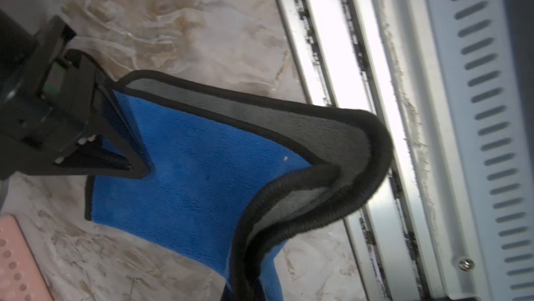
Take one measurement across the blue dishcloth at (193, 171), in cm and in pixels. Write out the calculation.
Physical size ≈ 13.2 cm
Edges: (161, 245), (215, 121)
Size in the image = √((215 − 161)² + (245 − 121)²) = 135 px
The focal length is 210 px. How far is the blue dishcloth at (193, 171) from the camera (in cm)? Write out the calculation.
Distance from the camera = focal length × physical size / size in the image = 210 × 13.2 / 135 = 20.5 cm
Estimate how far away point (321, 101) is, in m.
0.172
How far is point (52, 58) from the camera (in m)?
0.107
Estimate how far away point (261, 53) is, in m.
0.174
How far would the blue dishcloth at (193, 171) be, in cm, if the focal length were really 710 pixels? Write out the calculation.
Distance from the camera = focal length × physical size / size in the image = 710 × 13.2 / 135 = 69.4 cm
